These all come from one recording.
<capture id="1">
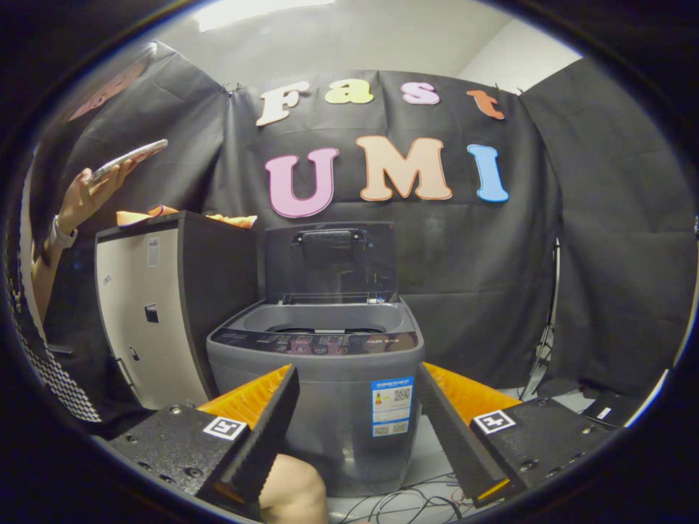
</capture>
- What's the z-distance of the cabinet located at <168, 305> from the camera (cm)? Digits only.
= 33.7
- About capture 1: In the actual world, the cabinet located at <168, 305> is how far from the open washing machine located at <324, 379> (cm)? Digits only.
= 31.7
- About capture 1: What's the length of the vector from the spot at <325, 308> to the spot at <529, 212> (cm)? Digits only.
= 79.9
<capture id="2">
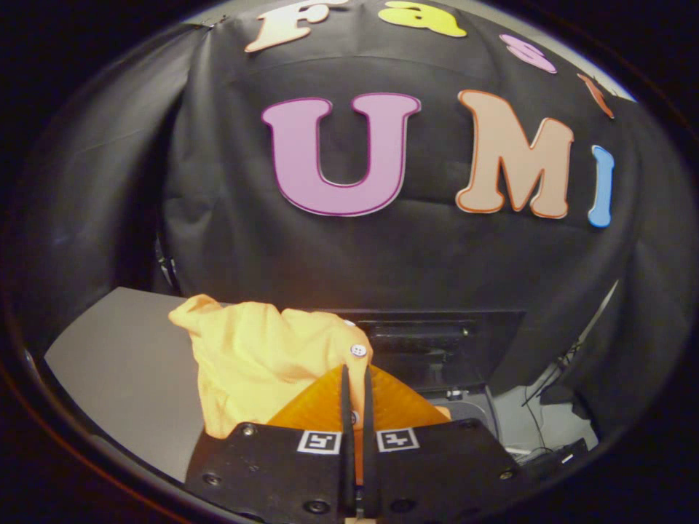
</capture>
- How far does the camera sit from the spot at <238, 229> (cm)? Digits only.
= 53.1
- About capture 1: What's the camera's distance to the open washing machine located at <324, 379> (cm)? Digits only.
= 27.5
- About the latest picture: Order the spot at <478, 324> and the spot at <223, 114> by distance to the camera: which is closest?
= spot at <478, 324>
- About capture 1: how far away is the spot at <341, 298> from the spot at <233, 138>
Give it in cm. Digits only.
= 91.3
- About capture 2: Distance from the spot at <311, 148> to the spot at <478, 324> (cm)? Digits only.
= 45.9
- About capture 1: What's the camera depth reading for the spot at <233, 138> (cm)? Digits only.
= 83.3
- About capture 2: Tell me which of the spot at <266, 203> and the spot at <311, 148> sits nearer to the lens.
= spot at <311, 148>
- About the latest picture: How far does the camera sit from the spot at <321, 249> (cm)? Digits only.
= 52.7
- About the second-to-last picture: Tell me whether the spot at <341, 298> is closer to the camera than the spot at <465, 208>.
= yes
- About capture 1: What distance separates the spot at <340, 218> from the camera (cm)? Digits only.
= 76.7
